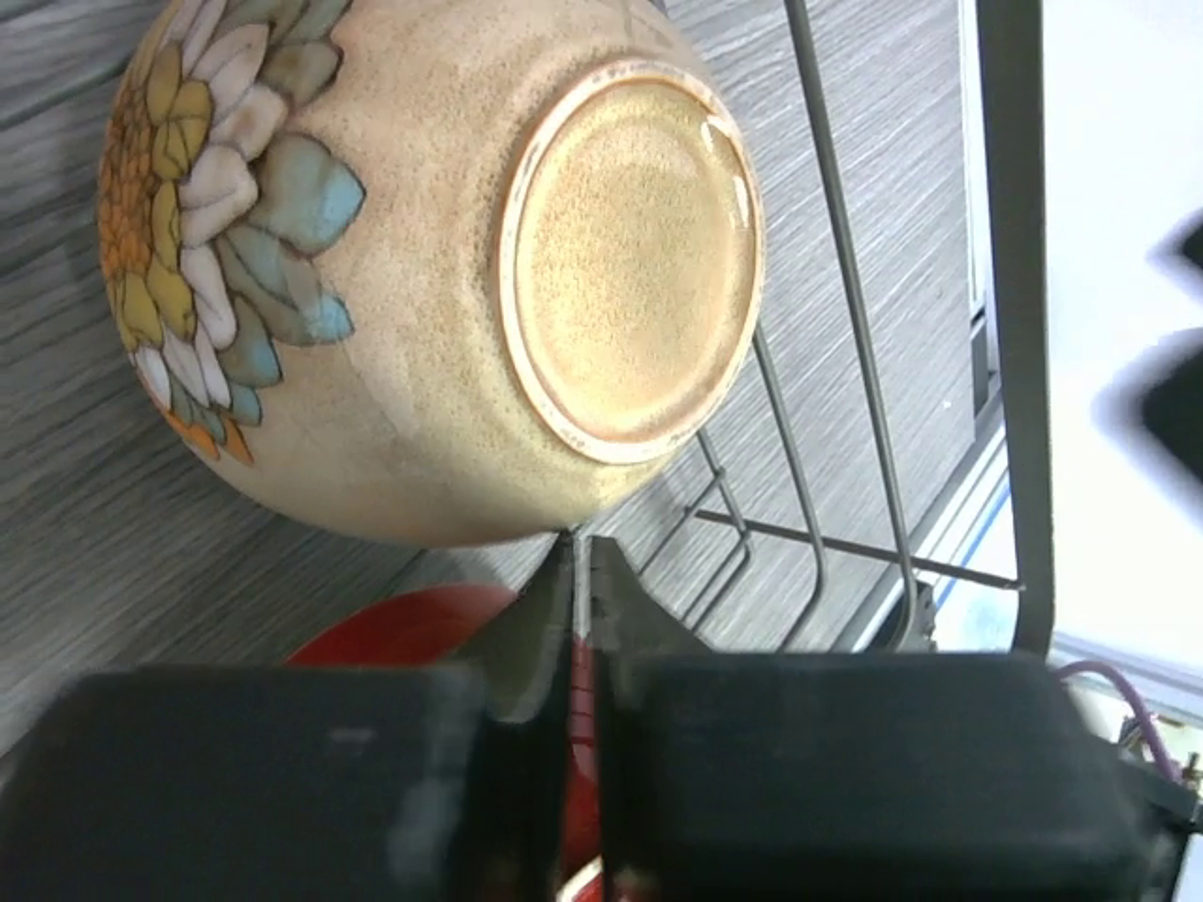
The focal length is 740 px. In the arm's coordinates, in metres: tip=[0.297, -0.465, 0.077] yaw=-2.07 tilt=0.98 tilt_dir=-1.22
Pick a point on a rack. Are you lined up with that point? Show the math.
Rack: at (1008, 29)
Spot straight below the gripper: (425, 492)
Gap right in the picture ≈ 0.041 m
Gap up in the picture ≈ 0.093 m
Picture right, in the arm's axes = (cos(yaw), sin(yaw)) = (cos(-2.07), sin(-2.07)) = (-0.479, -0.878)
Picture up, in the arm's axes = (-sin(yaw), cos(yaw)) = (0.878, -0.479)
Move = gap right × picture right + gap up × picture up = 0.041 × (-0.479, -0.878) + 0.093 × (0.878, -0.479) = (0.062, -0.081) m
Goal = tip + move = (0.297, -0.465) + (0.062, -0.081) = (0.359, -0.546) m
Length of the move = √(0.062² + (-0.081)²) = 0.102 m
Lined up (within 0.02 m)? 0.102 ≥ 0.02, so no
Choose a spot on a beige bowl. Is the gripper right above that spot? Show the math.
Beige bowl: at (433, 248)
Spot straight below the gripper: (425, 492)
Gap right in the picture ≈ -0.048 m
Gap up in the picture ≈ 0.055 m
Picture right, in the arm's axes = (cos(yaw), sin(yaw)) = (cos(-2.07), sin(-2.07)) = (-0.479, -0.878)
Picture up, in the arm's axes = (-sin(yaw), cos(yaw)) = (0.878, -0.479)
Move = gap right × picture right + gap up × picture up = -0.048 × (-0.479, -0.878) + 0.055 × (0.878, -0.479) = (0.071, 0.016) m
Goal = tip + move = (0.297, -0.465) + (0.071, 0.016) = (0.368, -0.449) m
Length of the move = √(0.071² + 0.016²) = 0.073 m
Lined up (within 0.02 m)? 0.073 ≥ 0.02, so no
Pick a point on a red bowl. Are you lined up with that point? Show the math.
Red bowl: at (427, 611)
Spot straight below the gripper: (425, 492)
Gap right in the picture ≈ -0.013 m
Gap up in the picture ≈ -0.023 m
Picture right, in the arm's axes = (cos(yaw), sin(yaw)) = (cos(-2.07), sin(-2.07)) = (-0.479, -0.878)
Picture up, in the arm's axes = (-sin(yaw), cos(yaw)) = (0.878, -0.479)
Move = gap right × picture right + gap up × picture up = -0.013 × (-0.479, -0.878) + (-0.023) × (0.878, -0.479) = (-0.014, 0.022) m
Goal = tip + move = (0.297, -0.465) + (-0.014, 0.022) = (0.283, -0.443) m
Length of the move = √((-0.014)² + 0.022²) = 0.026 m
Lined up (within 0.02 m)? 0.026 ≥ 0.02, so no
